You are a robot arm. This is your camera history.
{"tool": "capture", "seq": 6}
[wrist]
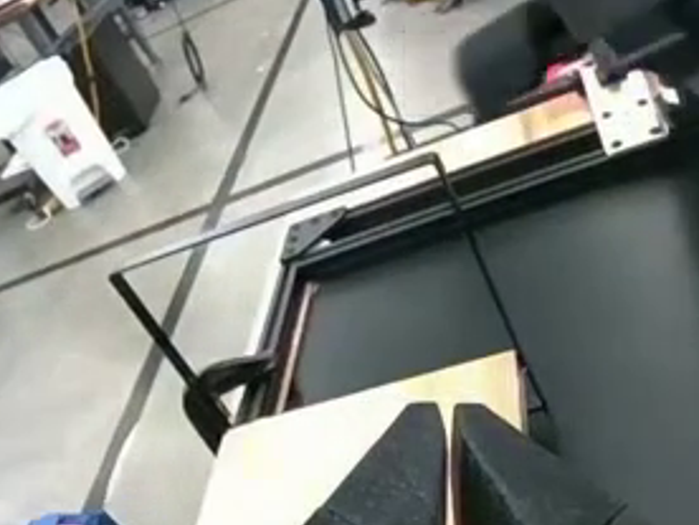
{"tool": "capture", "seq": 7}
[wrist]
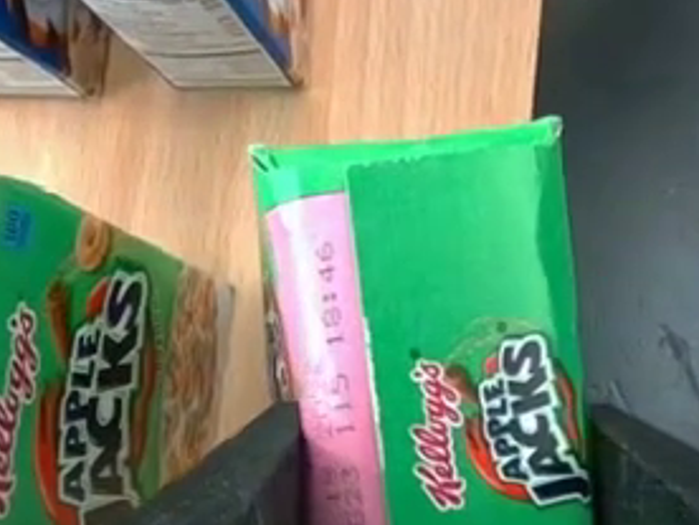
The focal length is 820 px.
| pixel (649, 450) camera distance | 8.7 cm |
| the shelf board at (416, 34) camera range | 24.9 cm |
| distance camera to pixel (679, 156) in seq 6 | 62.8 cm |
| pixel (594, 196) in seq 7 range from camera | 27.5 cm |
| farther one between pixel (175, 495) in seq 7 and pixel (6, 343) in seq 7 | Pixel (6, 343) in seq 7 |
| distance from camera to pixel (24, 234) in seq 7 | 13.6 cm |
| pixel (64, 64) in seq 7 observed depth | 23.9 cm |
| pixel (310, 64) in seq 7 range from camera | 25.1 cm |
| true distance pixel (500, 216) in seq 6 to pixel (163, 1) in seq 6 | 576.9 cm |
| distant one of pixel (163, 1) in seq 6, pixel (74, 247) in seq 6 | Pixel (163, 1) in seq 6 |
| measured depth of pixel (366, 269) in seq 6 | 70.3 cm |
